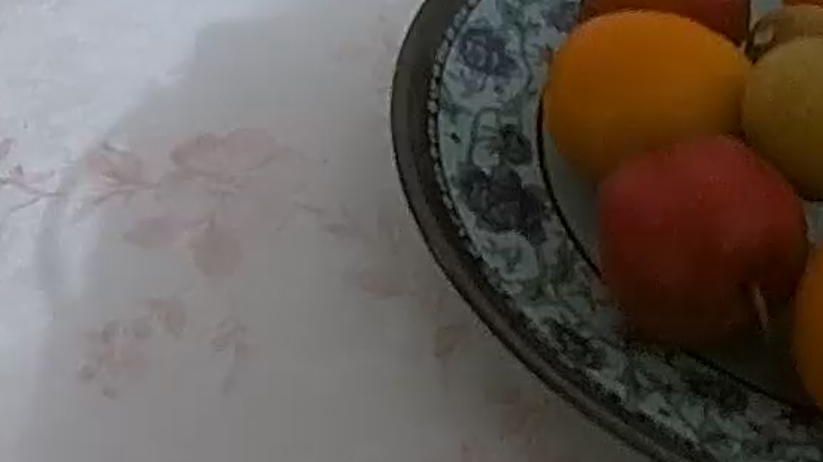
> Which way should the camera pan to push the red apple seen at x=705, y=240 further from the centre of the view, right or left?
left
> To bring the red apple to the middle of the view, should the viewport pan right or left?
right
